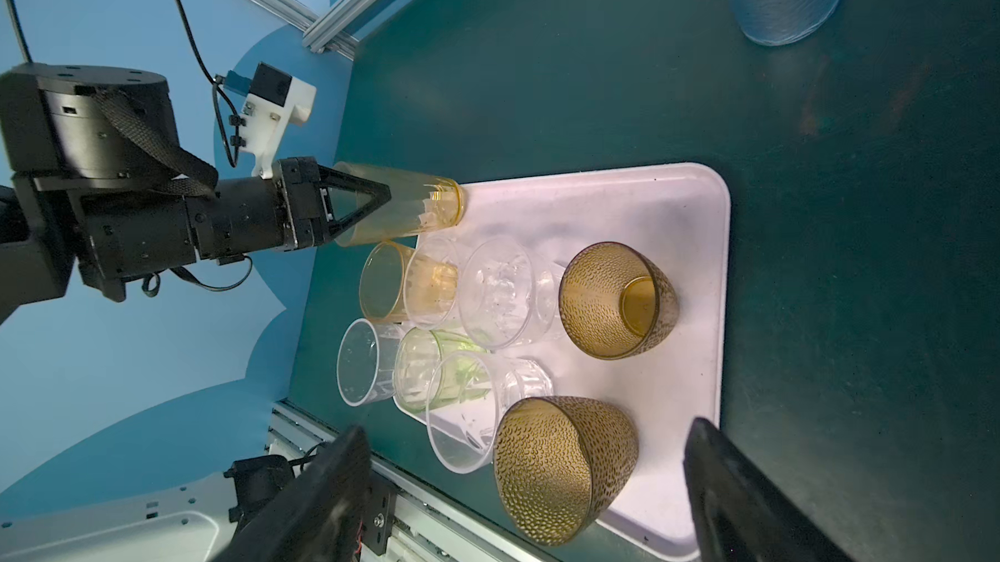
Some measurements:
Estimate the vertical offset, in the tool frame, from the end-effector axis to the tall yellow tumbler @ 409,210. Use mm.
Move 81 mm down.
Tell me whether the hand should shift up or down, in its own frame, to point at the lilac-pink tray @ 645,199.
The gripper should go down.
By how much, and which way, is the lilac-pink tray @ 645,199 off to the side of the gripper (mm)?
Just about 118 mm to the right.
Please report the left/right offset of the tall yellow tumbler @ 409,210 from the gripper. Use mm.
Best guess: 115 mm to the left.
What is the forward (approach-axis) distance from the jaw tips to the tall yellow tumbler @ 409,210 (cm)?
31.7 cm more.
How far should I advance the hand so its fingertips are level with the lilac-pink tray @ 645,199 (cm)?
That'd be 24.9 cm.
